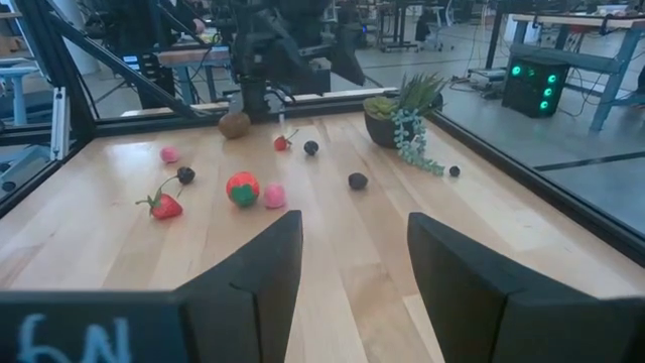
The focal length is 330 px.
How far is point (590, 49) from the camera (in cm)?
278.2
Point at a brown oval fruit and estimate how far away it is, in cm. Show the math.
Pixel: (234, 126)
Endpoints: (221, 131), (248, 118)
Size in the image = √((248 − 221)² + (131 − 118)²) = 30 px
Physical size ≈ 5.8 cm
Distance from the camera = focal length × physical size / size in the image = 330 × 5.8 / 30 = 63.8 cm
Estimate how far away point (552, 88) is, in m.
2.74
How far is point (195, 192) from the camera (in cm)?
46.3
